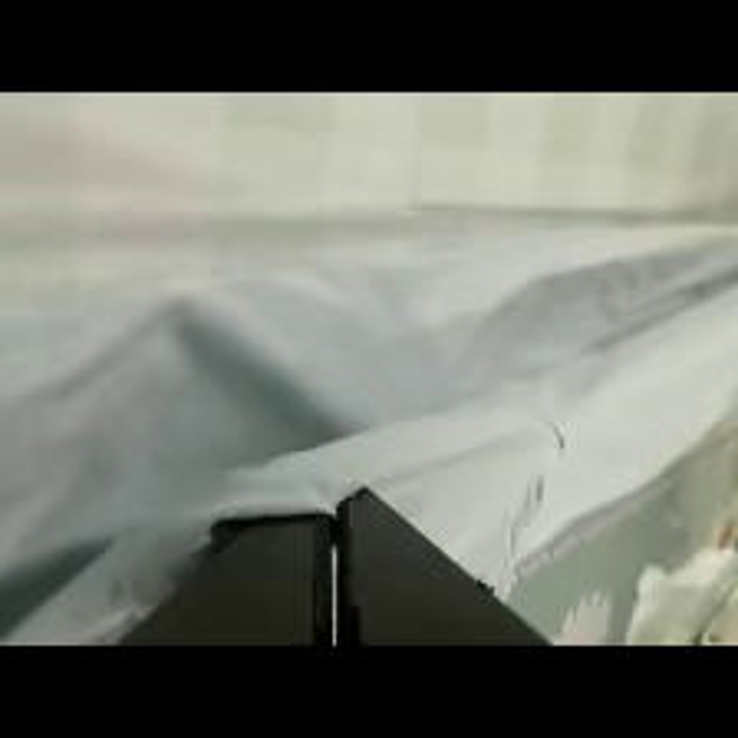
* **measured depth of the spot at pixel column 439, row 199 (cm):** 26.4
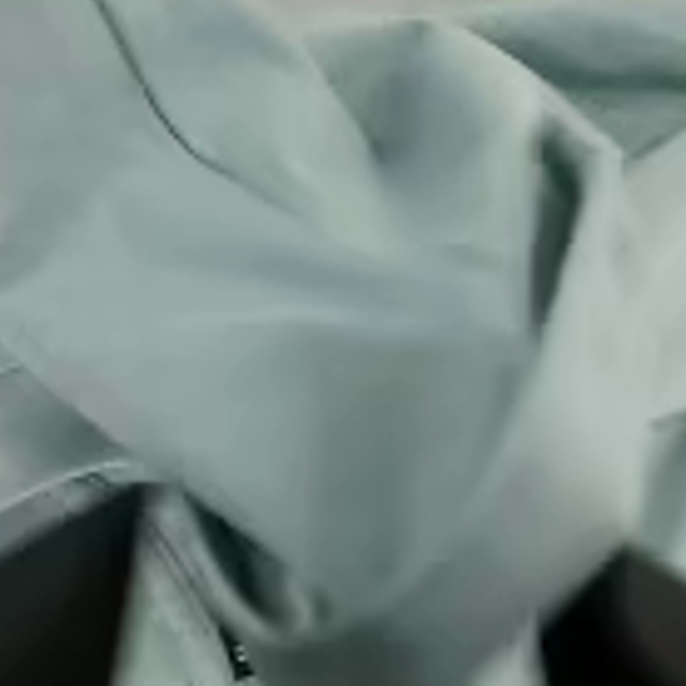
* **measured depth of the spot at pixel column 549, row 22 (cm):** 27.1
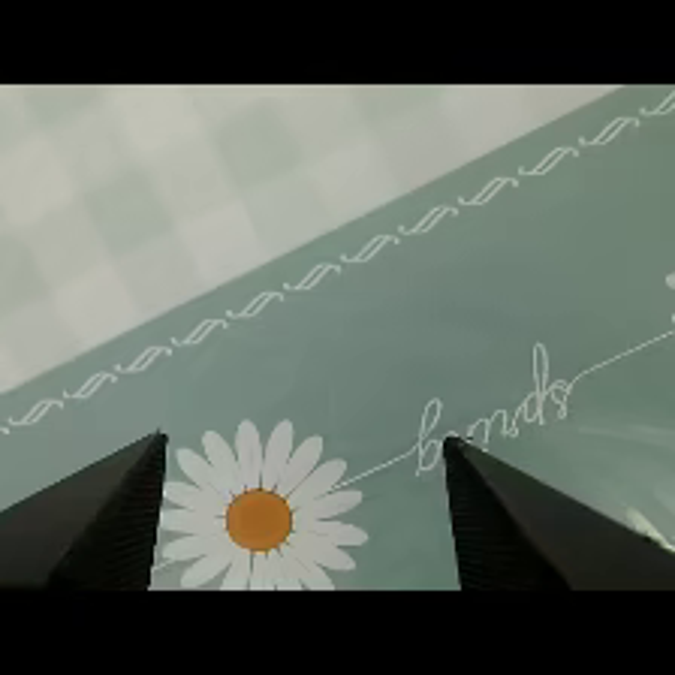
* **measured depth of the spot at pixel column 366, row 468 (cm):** 40.2
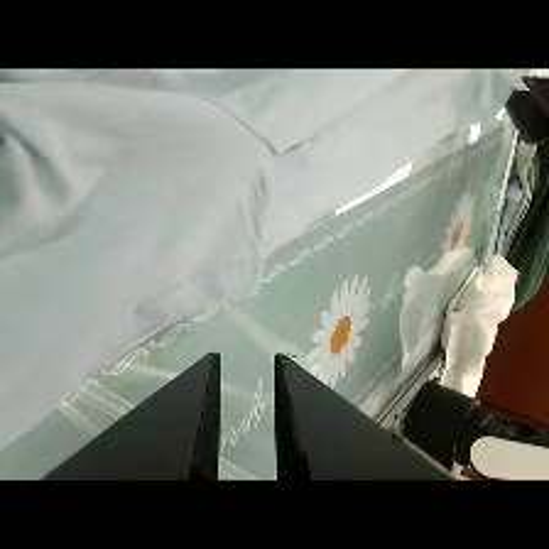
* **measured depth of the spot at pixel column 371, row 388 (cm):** 68.3
